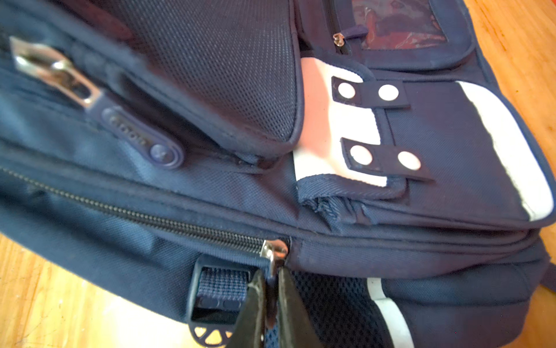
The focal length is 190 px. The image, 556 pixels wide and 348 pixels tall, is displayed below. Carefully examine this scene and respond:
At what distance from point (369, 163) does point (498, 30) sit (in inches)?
12.75

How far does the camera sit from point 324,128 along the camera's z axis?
0.421ft

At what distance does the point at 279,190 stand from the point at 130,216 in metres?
0.062

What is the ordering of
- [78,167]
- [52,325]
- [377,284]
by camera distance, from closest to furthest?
[78,167], [377,284], [52,325]

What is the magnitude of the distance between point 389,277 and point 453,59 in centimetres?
18.9

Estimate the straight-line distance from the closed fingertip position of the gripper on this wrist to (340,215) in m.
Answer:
0.045

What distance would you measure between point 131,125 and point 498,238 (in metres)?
0.202

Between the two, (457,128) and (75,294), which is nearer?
(457,128)

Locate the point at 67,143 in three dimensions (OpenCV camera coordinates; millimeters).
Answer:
(-64, -7, 61)

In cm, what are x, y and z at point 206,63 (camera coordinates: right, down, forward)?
(-2.7, -4.2, 8.3)

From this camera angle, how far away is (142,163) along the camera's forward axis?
6.9 centimetres

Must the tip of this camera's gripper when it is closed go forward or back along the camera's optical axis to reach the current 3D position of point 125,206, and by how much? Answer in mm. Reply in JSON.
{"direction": "back", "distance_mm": 23}

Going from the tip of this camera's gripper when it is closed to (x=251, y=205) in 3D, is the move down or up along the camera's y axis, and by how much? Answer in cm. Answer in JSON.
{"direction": "up", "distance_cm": 3.4}

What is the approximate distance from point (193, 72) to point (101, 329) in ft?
0.763

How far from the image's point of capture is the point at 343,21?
0.194 meters

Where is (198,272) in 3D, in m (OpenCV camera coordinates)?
(-0.037, 0.049, 0.098)

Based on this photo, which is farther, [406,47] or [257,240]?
[406,47]

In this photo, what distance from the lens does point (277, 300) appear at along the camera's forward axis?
0.081 metres

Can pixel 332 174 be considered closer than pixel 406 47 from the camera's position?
Yes

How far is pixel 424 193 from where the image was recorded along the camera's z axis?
12.0cm

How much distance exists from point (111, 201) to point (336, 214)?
9.4 centimetres

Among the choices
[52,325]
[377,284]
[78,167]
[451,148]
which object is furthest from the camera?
[52,325]

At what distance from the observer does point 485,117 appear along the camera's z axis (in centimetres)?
15.5

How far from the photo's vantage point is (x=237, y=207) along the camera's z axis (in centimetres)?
8.6

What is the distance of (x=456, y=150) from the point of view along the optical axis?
14.2cm

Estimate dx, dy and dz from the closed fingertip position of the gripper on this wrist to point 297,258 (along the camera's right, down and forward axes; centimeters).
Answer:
(1.4, -0.9, 0.0)

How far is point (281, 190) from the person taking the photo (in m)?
0.097
